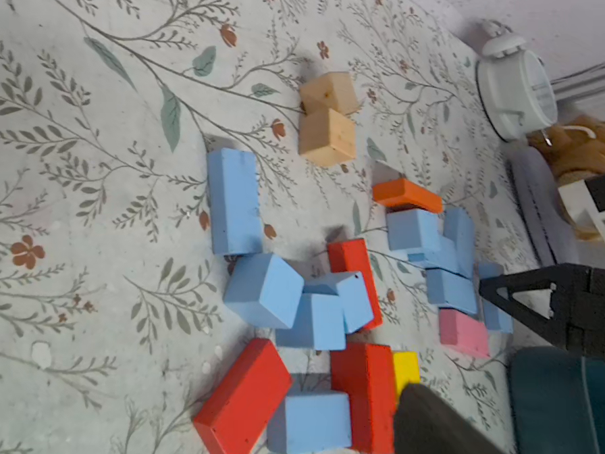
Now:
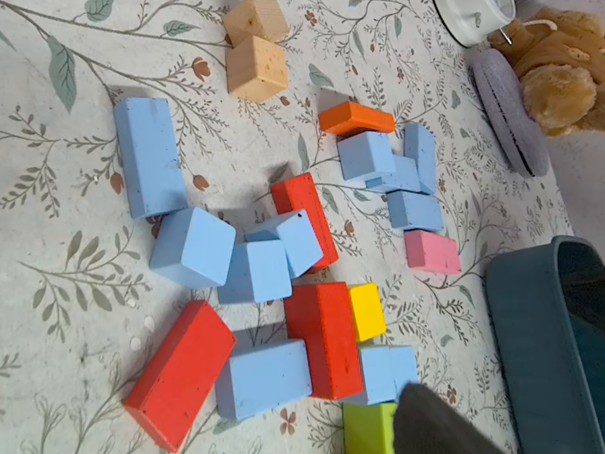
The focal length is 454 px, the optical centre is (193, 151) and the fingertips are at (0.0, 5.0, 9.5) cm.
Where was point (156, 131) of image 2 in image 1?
[243, 180]
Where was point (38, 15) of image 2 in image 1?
[157, 66]
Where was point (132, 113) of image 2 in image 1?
[225, 161]
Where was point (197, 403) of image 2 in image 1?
[256, 432]
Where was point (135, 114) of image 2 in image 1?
[227, 162]
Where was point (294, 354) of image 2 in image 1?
[339, 405]
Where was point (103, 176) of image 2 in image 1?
[194, 213]
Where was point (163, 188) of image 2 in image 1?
[244, 231]
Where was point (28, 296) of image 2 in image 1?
[127, 308]
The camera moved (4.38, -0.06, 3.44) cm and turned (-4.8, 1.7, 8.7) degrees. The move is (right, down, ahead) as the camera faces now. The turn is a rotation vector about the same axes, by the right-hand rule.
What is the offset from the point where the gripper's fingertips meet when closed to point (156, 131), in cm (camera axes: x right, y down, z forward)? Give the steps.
Match in image 1: (243, 180)
Lens distortion: small
Without the rotation = (243, 180) rotated by (4.8, -1.7, -8.7) degrees = (230, 135)
Shift in x = 230 - 156 = 74 px
Pixels from centre = 230 - 193 = 37 px
Depth = (focal length · move right - pixels from centre · move ahead) / shift = (454 · 4.38 - 37 · 3.44) / 74 = (1988.52 - 127.28) / 74 = 1861.24 / 74 = 25.2 cm
Right of the camera = (x - centre x) · depth / focal length = (156 - 193) · 25.2 / 454 = -2.1 cm
Down from the camera = (y - centre y) · depth / focal length = (131 - 151) · 25.2 / 454 = -1.1 cm
From the fingertips = (right, down, depth) - fingertips = (-2.1, -1.1, 25.2) - (0.0, 5.0, 9.5) = (-2.1, -6.1, 15.7) cm
Is that point where the fingertips would close? no
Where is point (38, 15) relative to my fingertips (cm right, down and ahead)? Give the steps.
Match in image 1: (157, 66)
Lens distortion: small
Without the rotation = (157, 66) rotated by (4.8, -1.7, -8.7) degrees = (127, 33)
Shift in x = 127 - 38 = 89 px
Pixels from centre = 127 - 193 = -66 px
Depth = (focal length · move right - pixels from centre · move ahead) / shift = (454 · 4.38 - (-66) · 3.44) / 89 = (1988.52 - (-227.04)) / 89 = 2215.56 / 89 = 24.9 cm
Right of the camera ≈ -8.5 cm
Down from the camera ≈ -7.0 cm
From the fingertips = (right, down, depth) - fingertips = (-8.5, -7.0, 24.9) - (0.0, 5.0, 9.5) = (-8.5, -12.0, 15.4) cm
Is that point where the fingertips would close? no
